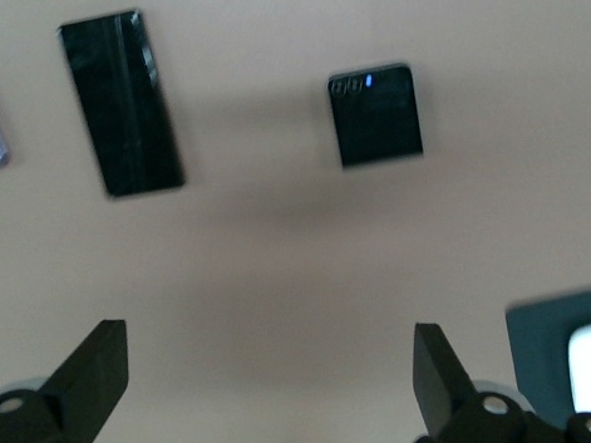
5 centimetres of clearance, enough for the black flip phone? Nope
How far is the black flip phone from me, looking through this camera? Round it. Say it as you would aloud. Forty-one centimetres
